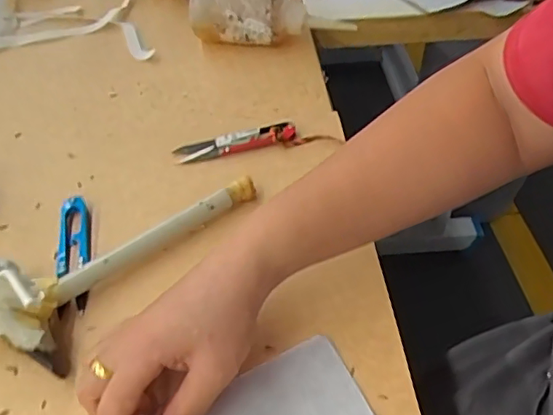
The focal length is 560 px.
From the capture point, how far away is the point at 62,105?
1.689ft

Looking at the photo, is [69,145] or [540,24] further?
[69,145]

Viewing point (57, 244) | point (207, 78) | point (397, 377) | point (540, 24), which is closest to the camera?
point (540, 24)

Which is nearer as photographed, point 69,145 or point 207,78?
point 69,145

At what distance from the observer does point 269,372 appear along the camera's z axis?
0.346 metres

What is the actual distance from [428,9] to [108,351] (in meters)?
0.489

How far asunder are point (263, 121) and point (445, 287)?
0.868 feet

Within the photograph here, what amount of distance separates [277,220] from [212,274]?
0.157ft

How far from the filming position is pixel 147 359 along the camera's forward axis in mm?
295

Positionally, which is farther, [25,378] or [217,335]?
[25,378]

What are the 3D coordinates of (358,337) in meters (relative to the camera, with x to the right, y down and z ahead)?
(0.052, 0.083, 0.358)

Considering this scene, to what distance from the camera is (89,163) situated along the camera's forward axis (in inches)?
18.38

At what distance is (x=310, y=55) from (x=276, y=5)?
0.059m

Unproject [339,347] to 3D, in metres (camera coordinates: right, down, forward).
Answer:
(0.040, 0.089, 0.355)

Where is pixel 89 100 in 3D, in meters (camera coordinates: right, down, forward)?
(-0.174, -0.099, 0.522)

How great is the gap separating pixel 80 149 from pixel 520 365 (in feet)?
1.288

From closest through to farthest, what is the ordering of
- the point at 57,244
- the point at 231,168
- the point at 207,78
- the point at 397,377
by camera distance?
the point at 397,377 < the point at 57,244 < the point at 231,168 < the point at 207,78

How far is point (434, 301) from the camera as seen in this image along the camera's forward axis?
1.949 feet

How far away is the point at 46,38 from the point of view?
588 mm

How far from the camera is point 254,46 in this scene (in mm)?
569

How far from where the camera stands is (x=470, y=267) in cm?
59.8

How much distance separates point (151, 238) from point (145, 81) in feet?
0.655

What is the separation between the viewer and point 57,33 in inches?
23.36
